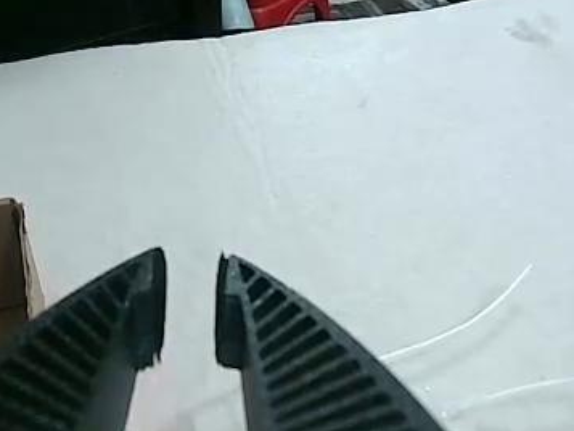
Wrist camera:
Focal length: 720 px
(1) What is the depth value of the spot at pixel <291, 126>? Tell me briefly.
Solution: 380 mm from the camera.
(2) Kindly provide the distance between the spot at pixel <237, 89> and the spot at pixel <2, 394>. Answer in a sentence.
Solution: I'd say 330 mm.
(3) The spot at pixel <66, 287> is how far from the camera? Answer in a sentence.
Solution: The depth is 293 mm.
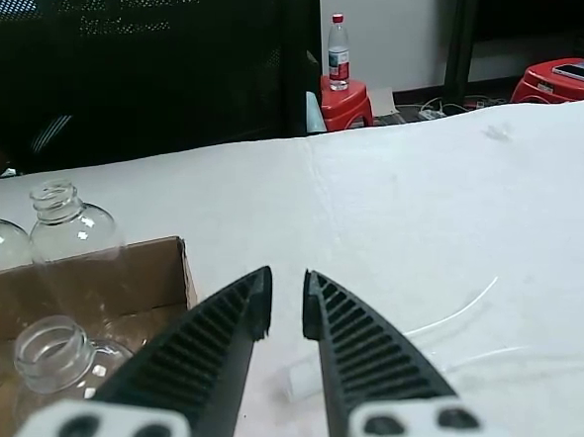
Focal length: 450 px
(4) What is the depth value of the spot at pixel <64, 109>? Tell me briefly.
Solution: 557 mm from the camera.
(5) Kindly provide the distance between the spot at pixel <111, 60> and the spot at pixel <316, 403>. Answer in a sentence.
Solution: I'd say 447 mm.
(6) The spot at pixel <273, 342> is how far from the camera? Answer in a sentence.
Solution: The depth is 261 mm.
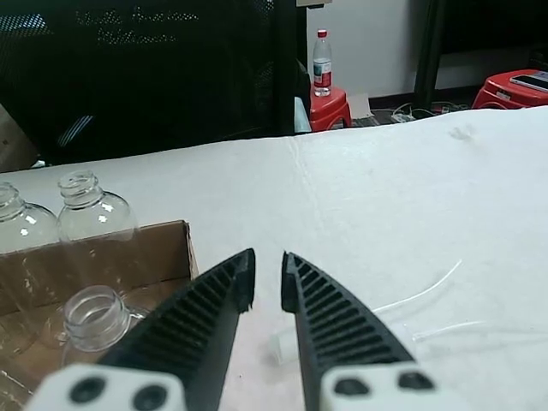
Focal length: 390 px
(7) What is the depth value of the spot at pixel <301, 138>? Tell me briefly.
Solution: 456 mm from the camera.
(8) Kindly provide the distance between the spot at pixel <356, 197> and the spot at pixel <301, 138>. Answer in a sentence.
Solution: I'd say 130 mm.
(9) The spot at pixel <312, 280> is how far from the camera? Answer in a sentence.
Solution: The depth is 121 mm.
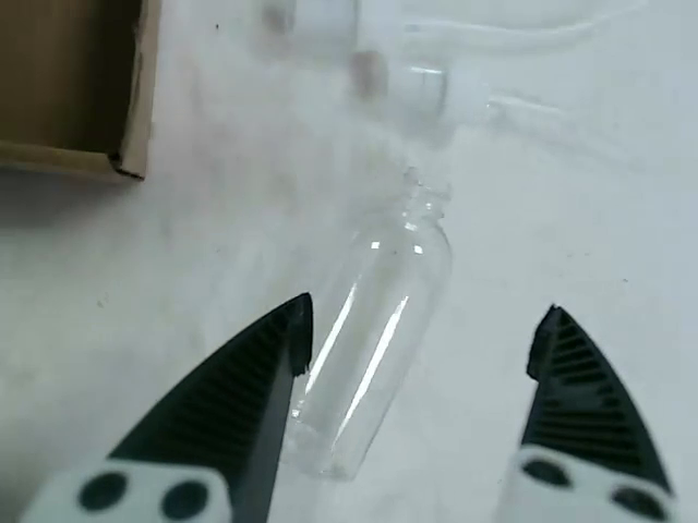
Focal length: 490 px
(10) What is the depth value of the spot at pixel <389, 316>? Tell me briefly.
Solution: 213 mm from the camera.
(11) Kindly provide the distance between the spot at pixel <455, 490> and the spot at pixel <264, 177>. Answer in a sentence.
Solution: I'd say 160 mm.
(12) The spot at pixel <608, 235> is how far from the camera? Answer in a sentence.
Solution: The depth is 237 mm.
